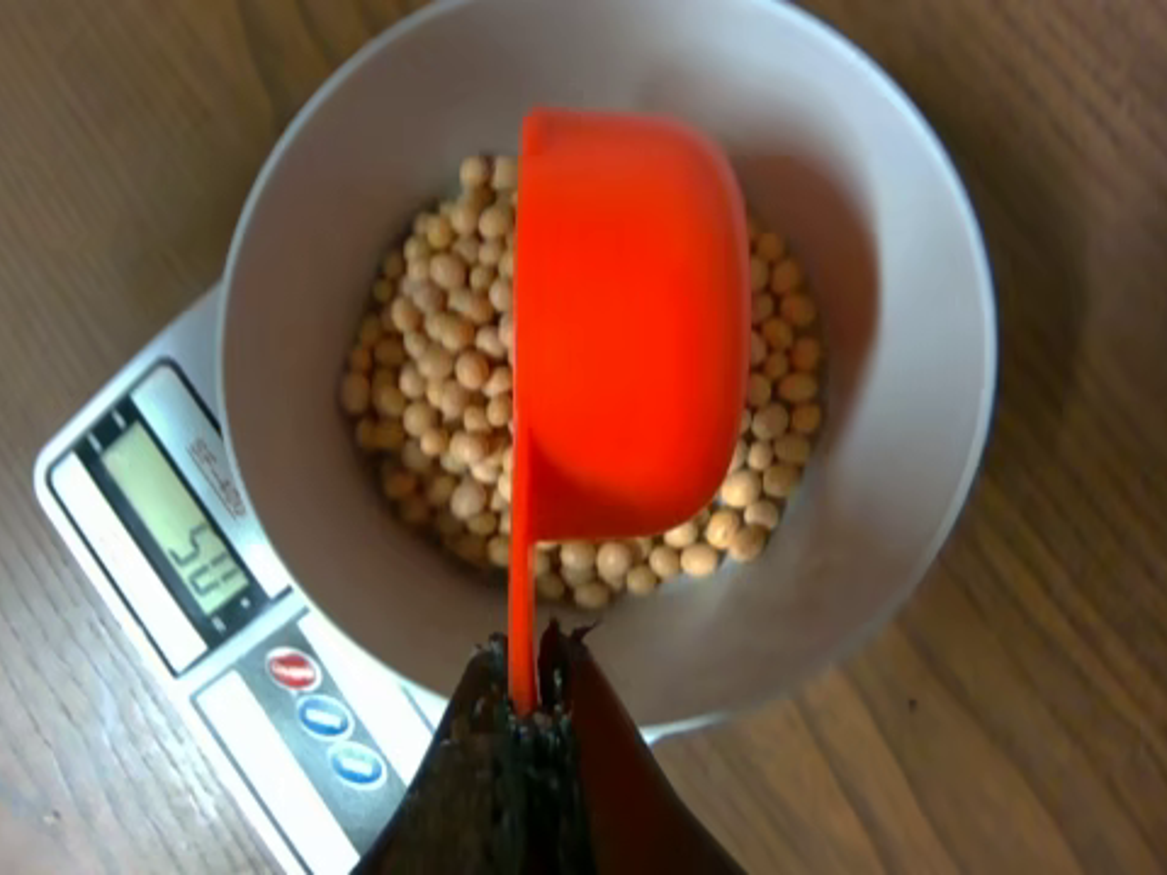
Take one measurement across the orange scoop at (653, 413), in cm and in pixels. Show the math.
Actual span ~ 3.0 cm
Endpoints: (516, 411), (740, 415)
Span in pixels = sqrt((740 - 516)**2 + (415 - 411)**2) = 224 px
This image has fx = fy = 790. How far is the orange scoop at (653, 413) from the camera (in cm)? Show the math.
Distance = focal length * actual span / span in pixels = 790 * 3.0 / 224 = 10.6 cm
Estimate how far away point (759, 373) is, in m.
0.152
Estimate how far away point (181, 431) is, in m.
0.200
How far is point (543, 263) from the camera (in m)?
0.100
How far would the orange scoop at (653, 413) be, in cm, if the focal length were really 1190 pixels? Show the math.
Distance = focal length * actual span / span in pixels = 1190 * 3.0 / 224 = 15.9 cm
